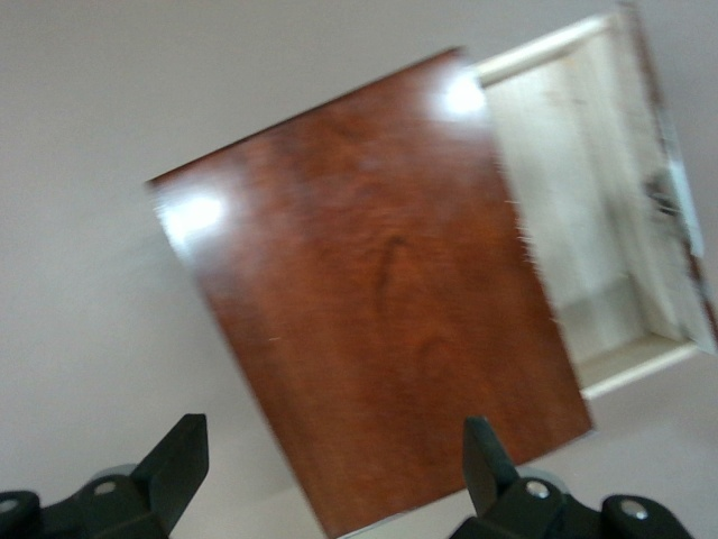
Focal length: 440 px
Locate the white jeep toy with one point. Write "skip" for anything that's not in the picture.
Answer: skip
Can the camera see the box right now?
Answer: Yes
